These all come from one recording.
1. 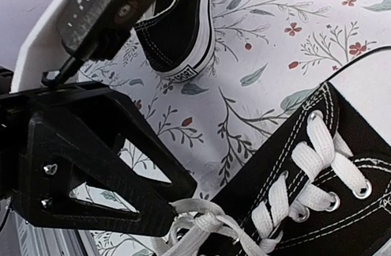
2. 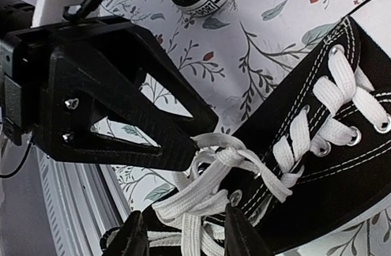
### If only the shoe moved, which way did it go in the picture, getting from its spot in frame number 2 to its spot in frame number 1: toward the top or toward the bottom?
Toward the bottom

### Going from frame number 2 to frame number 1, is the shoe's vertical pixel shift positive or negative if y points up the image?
Negative

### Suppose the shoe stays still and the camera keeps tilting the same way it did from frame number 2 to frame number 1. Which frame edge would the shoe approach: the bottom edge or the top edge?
The bottom edge

